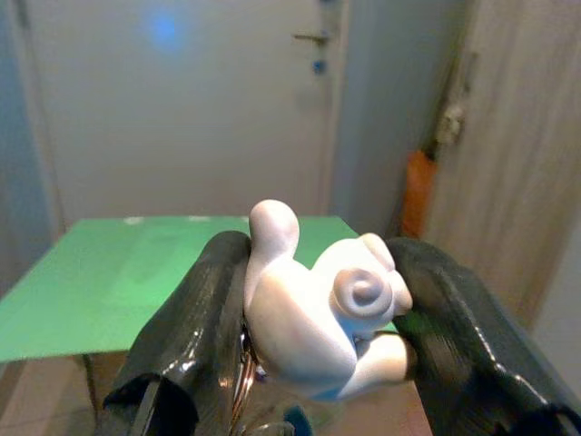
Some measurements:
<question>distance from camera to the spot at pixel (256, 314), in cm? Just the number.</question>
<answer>7.8</answer>
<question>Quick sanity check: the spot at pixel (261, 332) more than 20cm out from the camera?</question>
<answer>No</answer>
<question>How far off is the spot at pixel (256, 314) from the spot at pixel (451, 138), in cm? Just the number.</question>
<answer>107.9</answer>
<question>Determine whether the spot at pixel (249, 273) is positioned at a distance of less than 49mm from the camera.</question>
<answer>No</answer>
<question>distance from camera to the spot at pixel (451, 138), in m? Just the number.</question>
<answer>1.026</answer>
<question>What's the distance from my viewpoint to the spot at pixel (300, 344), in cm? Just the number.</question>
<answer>7.1</answer>
